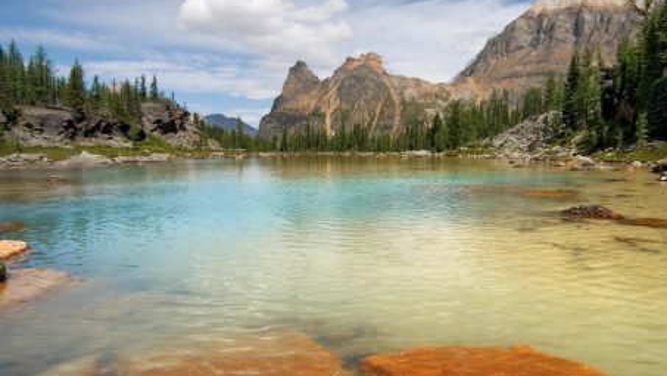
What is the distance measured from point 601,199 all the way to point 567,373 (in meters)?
35.5

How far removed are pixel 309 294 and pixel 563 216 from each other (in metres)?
21.6

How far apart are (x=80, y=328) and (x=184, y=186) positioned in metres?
51.2

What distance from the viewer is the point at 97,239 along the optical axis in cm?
2778

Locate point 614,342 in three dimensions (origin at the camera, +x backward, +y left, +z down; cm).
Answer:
(-1198, -708, 389)

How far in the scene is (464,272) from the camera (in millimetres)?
19225

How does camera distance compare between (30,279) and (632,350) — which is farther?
(30,279)

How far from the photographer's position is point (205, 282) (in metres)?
18.9

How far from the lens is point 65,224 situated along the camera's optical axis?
108 ft

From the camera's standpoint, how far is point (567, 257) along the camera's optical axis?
20866 mm

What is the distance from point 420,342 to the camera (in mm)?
12562

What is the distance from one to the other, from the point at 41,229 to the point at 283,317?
23679mm

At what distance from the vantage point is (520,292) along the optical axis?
1636 cm

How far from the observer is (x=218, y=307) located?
15952 millimetres

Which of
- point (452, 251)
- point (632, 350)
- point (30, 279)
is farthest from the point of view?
point (452, 251)

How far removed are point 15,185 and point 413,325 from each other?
68622 mm

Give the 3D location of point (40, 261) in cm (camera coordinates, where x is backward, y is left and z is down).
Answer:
(-2301, 1321, 331)

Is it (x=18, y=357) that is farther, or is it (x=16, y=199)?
(x=16, y=199)

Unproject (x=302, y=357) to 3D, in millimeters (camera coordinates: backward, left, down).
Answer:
(-11573, 698, 3943)

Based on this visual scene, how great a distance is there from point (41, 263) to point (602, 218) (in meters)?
31.0

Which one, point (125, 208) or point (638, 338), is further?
point (125, 208)

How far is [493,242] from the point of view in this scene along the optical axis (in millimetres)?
24474

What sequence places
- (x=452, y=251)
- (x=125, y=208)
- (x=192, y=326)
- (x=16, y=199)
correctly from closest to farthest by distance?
(x=192, y=326)
(x=452, y=251)
(x=125, y=208)
(x=16, y=199)
